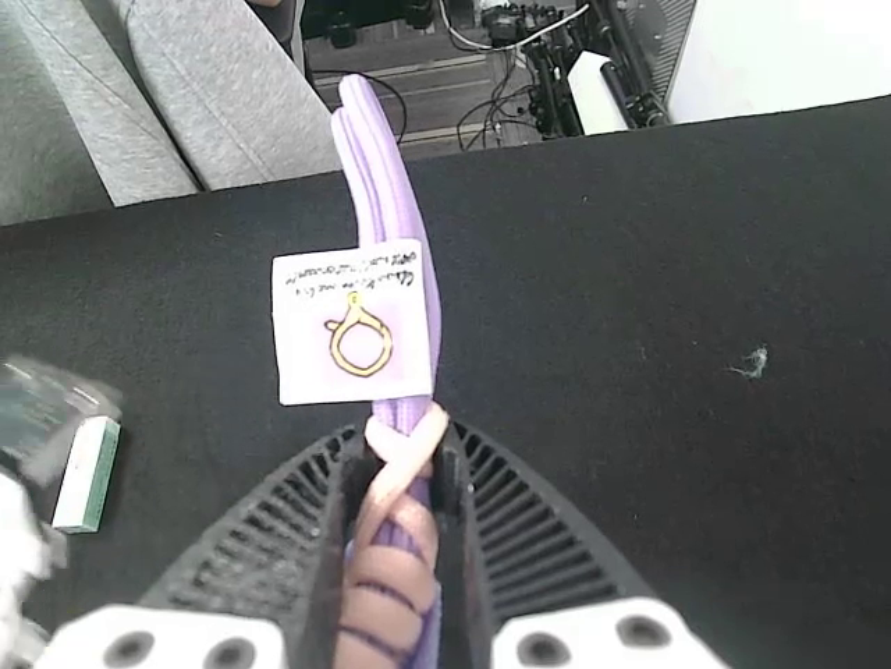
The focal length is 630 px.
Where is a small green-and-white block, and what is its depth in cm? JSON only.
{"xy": [85, 475], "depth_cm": 33.6}
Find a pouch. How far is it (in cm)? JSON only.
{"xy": [379, 167], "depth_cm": 13.8}
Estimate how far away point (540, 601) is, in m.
0.087
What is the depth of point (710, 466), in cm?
31.3
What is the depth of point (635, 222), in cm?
37.8
